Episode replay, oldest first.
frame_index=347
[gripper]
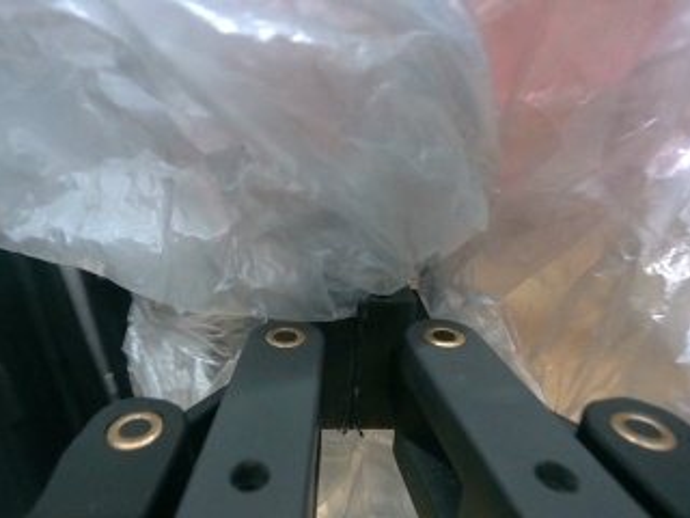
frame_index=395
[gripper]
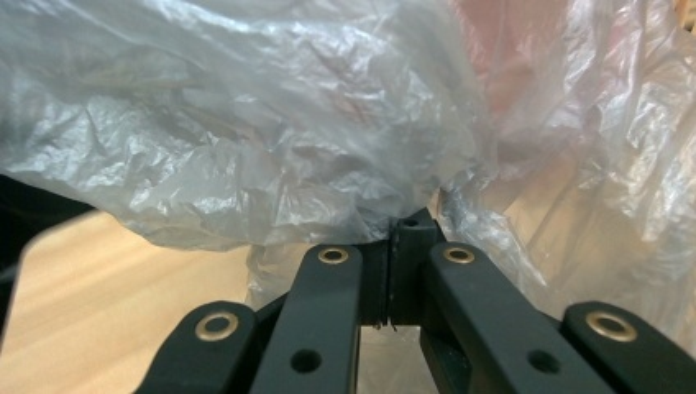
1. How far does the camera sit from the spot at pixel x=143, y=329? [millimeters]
about 258 mm
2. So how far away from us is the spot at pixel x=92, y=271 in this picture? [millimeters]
about 308 mm
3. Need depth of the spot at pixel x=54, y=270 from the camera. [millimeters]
about 316 mm
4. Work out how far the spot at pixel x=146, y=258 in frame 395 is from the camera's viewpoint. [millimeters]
about 312 mm
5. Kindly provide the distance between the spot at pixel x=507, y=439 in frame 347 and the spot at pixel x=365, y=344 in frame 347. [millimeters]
about 34 mm
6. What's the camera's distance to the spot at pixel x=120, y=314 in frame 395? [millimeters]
about 270 mm
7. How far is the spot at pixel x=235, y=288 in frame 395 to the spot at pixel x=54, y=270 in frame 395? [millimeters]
about 181 mm
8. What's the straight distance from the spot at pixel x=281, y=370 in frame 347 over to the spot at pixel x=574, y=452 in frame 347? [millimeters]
about 36 mm
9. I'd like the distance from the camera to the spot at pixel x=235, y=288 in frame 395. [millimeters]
about 274 mm
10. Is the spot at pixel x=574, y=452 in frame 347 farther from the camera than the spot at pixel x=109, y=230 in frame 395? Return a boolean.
false
